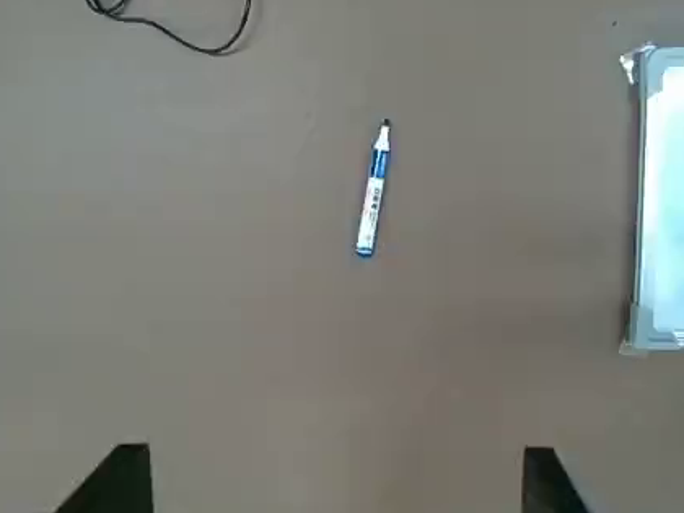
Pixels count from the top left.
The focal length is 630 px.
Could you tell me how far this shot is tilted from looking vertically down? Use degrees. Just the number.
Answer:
9
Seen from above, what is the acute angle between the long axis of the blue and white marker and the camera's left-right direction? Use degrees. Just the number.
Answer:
82
